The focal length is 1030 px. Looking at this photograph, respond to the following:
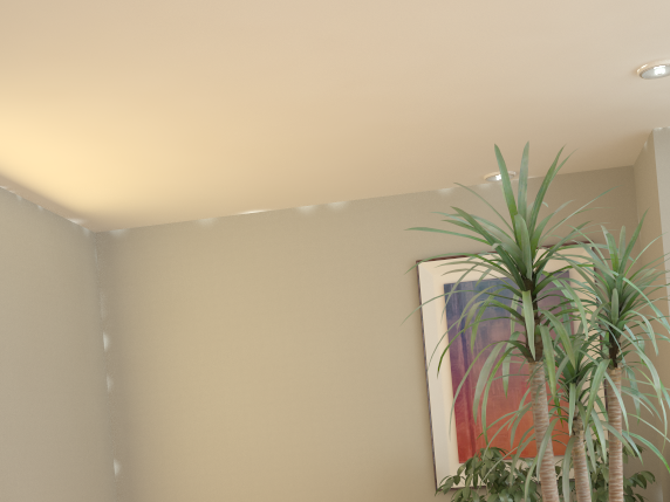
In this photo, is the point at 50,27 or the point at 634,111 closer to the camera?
the point at 50,27

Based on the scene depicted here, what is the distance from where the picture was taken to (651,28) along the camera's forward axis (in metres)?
5.17

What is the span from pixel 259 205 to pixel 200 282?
0.78 m

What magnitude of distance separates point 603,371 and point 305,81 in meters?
2.95

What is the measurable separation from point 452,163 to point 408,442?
208 cm

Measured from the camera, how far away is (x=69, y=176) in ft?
22.0

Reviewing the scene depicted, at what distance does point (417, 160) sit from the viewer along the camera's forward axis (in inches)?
281

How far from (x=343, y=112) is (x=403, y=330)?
236 centimetres

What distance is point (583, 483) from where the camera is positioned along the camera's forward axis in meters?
3.10

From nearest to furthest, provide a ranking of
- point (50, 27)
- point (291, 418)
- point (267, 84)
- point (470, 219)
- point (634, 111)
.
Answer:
point (470, 219)
point (50, 27)
point (267, 84)
point (634, 111)
point (291, 418)

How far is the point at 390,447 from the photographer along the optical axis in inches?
304

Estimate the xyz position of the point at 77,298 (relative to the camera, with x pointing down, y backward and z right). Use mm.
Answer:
(359, -7802, -1939)

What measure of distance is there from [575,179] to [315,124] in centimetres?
255

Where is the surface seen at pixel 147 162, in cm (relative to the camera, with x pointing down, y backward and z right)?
(-54, -656, -117)

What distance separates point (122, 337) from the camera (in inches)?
322

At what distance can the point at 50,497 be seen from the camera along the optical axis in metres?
6.80

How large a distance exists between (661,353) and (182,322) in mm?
3585

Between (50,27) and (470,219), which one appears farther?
(50,27)

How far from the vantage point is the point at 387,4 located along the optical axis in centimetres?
460

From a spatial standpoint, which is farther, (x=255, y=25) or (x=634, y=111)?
(x=634, y=111)

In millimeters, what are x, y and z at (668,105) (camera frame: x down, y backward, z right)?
(-841, -6427, 1977)

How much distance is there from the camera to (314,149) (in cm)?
663

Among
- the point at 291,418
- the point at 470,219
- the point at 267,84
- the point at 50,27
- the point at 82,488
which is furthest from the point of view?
the point at 291,418
